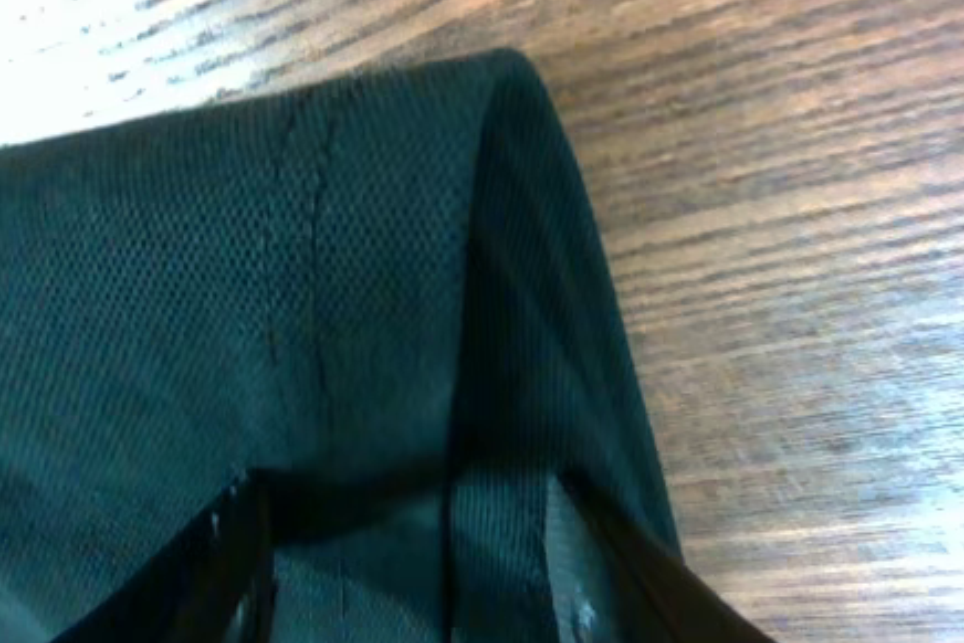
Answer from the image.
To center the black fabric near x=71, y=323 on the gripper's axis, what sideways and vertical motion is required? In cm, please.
Left: 3.9cm, up: 3.0cm
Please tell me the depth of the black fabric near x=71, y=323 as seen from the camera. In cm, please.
7.9cm
